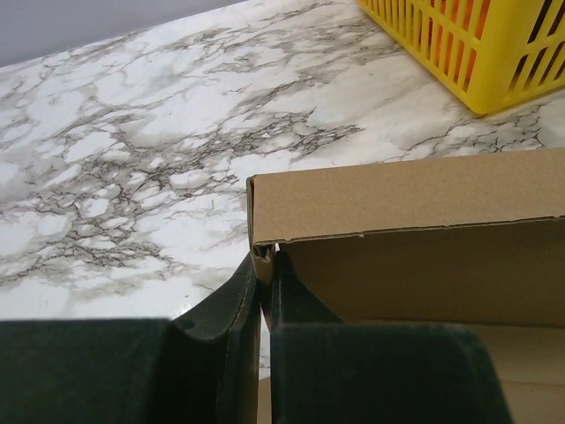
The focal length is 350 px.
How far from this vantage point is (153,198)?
1.034 feet

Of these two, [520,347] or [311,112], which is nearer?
[520,347]

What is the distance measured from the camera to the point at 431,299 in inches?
6.95

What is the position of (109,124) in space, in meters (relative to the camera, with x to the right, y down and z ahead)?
(-0.202, -0.106, 0.395)

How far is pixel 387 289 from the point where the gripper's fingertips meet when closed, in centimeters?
6.5

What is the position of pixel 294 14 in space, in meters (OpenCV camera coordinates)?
(0.013, -0.270, 0.460)

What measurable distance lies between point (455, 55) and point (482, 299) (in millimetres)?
203

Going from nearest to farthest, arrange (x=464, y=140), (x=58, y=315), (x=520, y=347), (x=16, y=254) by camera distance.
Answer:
(x=520, y=347)
(x=58, y=315)
(x=464, y=140)
(x=16, y=254)

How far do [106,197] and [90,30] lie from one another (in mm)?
354

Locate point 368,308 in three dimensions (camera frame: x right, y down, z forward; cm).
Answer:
(4.6, 5.1, 19.1)

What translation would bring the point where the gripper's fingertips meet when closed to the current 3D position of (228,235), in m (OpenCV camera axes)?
(-0.039, -0.003, 0.127)

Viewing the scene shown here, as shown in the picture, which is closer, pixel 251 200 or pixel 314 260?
pixel 251 200

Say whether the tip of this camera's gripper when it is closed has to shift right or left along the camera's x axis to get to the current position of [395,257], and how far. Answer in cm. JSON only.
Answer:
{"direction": "right", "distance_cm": 5.5}

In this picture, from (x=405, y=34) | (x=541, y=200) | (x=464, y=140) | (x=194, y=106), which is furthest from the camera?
(x=194, y=106)

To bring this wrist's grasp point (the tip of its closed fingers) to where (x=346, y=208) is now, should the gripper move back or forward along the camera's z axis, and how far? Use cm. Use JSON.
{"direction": "back", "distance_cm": 4.8}

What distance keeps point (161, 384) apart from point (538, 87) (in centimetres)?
34.9

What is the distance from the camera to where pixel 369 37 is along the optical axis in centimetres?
39.7

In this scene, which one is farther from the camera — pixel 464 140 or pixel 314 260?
pixel 464 140

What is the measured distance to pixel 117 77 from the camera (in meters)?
0.453

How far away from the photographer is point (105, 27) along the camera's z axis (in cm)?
52.3

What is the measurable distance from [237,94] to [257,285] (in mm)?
318

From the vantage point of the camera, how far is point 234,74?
1.328 feet

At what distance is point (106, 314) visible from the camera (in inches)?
10.09

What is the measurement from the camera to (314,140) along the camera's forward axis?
31.8 centimetres

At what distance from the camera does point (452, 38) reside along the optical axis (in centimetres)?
27.5

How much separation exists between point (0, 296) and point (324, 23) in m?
0.447

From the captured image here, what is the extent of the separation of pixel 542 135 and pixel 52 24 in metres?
0.640
